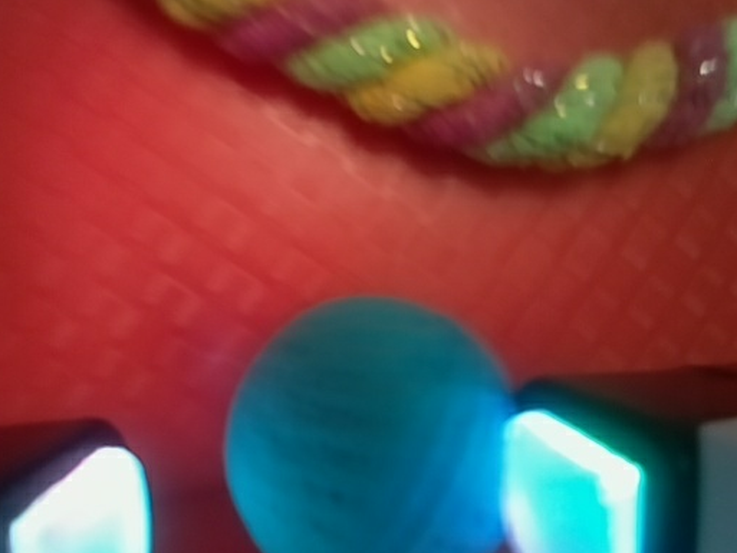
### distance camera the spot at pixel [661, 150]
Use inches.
3.3 in

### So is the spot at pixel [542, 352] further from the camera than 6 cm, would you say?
Yes

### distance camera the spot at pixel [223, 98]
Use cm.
7.6 cm

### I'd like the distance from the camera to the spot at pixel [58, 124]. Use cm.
7.4 cm

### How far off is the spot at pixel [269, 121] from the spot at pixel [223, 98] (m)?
0.009 m

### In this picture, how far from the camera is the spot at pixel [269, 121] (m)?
0.077 m

